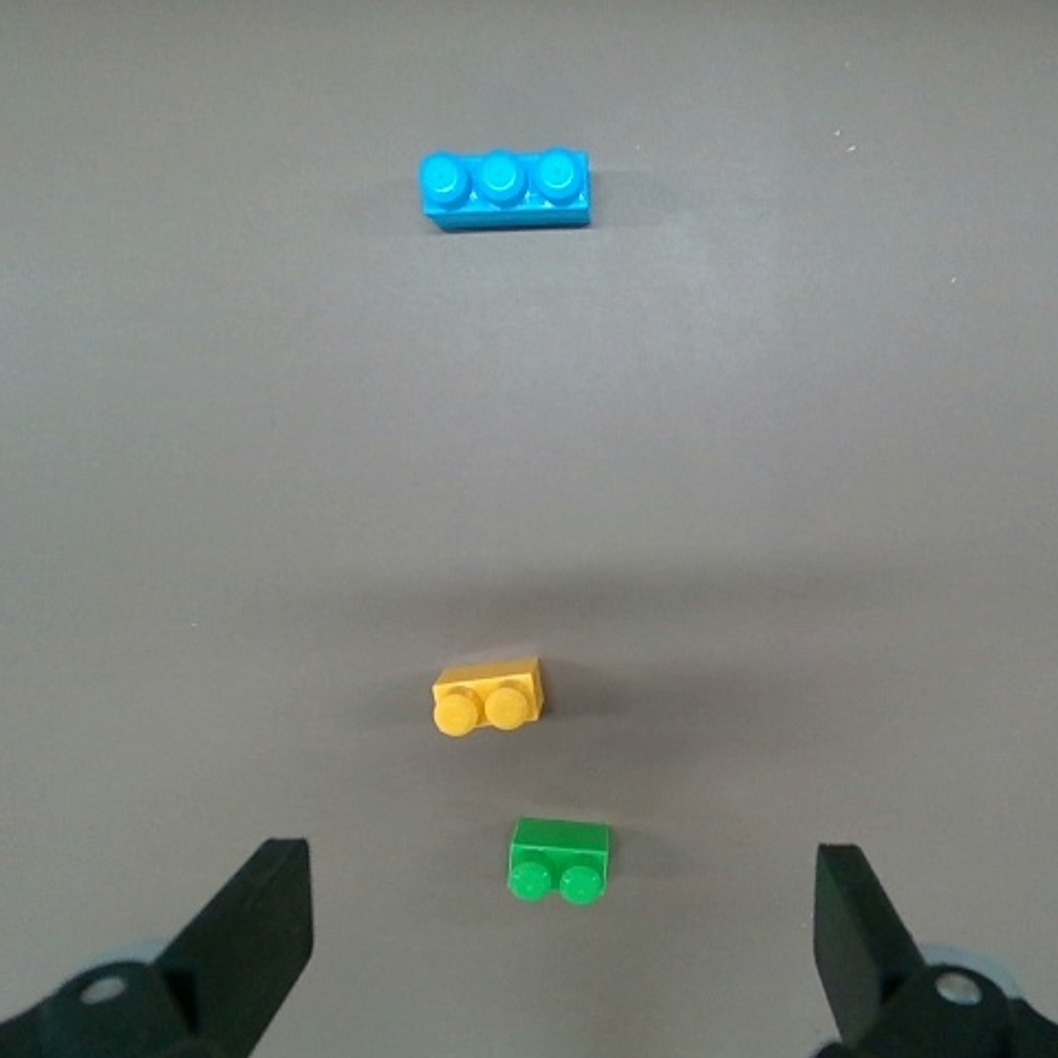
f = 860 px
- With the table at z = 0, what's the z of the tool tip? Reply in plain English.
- To bring its tips level with the table, the hand must descend 38.9 cm.
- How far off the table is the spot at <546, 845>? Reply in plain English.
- Measured up from the table, the spot at <546, 845> is at 3.7 cm.
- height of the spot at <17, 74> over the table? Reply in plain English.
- The spot at <17, 74> is 0.0 cm above the table.
